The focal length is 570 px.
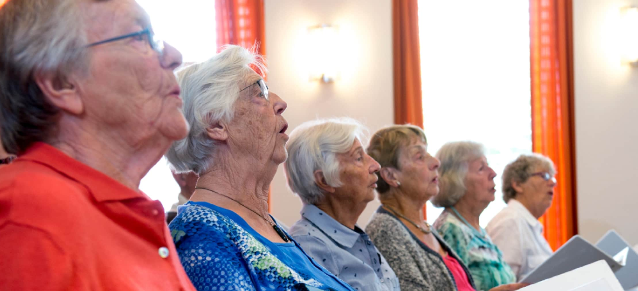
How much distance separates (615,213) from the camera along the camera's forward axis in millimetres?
5137

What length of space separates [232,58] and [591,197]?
4472mm

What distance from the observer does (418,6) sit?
5134 millimetres

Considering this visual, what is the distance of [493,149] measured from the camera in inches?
205

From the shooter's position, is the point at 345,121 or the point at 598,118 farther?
the point at 598,118

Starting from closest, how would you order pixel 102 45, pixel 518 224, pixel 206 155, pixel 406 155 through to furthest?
pixel 102 45
pixel 206 155
pixel 406 155
pixel 518 224

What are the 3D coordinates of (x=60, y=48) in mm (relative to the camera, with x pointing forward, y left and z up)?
(864, 390, 147)

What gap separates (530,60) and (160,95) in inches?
186

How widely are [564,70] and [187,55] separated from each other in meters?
3.34

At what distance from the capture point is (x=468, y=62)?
17.2ft

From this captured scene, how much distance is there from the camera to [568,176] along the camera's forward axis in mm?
5134

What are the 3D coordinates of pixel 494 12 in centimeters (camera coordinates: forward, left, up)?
(524, -161, 122)

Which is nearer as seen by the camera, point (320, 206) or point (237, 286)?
point (237, 286)

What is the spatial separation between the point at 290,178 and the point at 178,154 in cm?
72

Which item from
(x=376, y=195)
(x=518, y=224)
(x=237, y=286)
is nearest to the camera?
(x=237, y=286)

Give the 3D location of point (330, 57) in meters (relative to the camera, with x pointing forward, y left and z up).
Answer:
(5.03, -0.10, 0.77)

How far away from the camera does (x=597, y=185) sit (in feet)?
16.9

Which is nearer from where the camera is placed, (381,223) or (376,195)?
(381,223)

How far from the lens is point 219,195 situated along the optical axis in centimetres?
158

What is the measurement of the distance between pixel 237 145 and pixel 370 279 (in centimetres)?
78

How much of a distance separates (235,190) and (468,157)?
7.05 ft

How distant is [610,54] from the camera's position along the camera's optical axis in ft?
17.0

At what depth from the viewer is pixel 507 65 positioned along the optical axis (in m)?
5.25
